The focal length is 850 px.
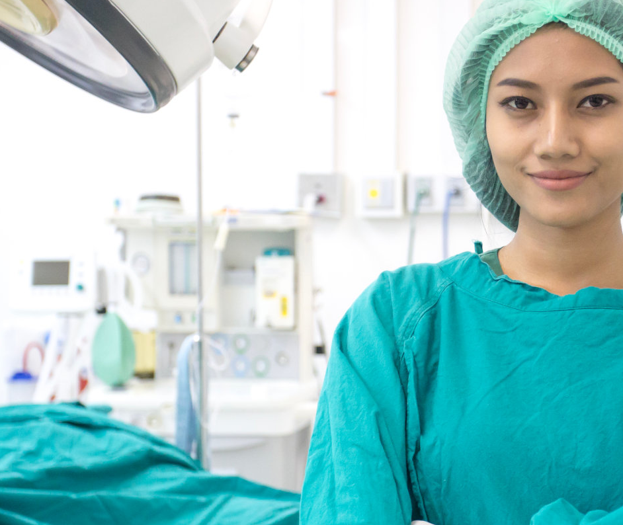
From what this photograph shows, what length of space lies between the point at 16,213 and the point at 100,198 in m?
0.35

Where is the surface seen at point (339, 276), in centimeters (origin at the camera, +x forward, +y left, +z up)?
(323, -11, -6)

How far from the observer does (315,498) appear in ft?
2.60

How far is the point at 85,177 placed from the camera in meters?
3.38

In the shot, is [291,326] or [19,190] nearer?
[291,326]

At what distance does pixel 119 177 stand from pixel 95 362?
1.00m

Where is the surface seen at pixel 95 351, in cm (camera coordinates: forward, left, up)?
(259, 66, -27)

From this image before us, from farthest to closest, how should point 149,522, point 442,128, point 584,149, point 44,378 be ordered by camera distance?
point 442,128, point 44,378, point 149,522, point 584,149

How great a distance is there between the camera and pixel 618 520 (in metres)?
0.66

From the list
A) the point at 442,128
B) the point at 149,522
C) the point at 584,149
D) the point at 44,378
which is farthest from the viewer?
the point at 442,128

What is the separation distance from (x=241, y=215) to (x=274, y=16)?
993mm

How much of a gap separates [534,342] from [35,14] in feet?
1.77

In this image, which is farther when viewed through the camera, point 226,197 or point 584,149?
point 226,197

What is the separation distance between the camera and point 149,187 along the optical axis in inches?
132

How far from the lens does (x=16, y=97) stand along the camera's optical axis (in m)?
3.43

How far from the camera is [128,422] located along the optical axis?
2490 mm

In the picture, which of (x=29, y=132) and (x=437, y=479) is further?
(x=29, y=132)

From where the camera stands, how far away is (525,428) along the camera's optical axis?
80 cm

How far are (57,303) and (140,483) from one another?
3.76 feet

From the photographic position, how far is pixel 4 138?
343cm

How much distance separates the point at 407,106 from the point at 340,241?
1.81 feet

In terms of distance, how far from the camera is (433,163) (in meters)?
3.15

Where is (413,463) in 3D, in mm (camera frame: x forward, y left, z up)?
(833, -101, -199)
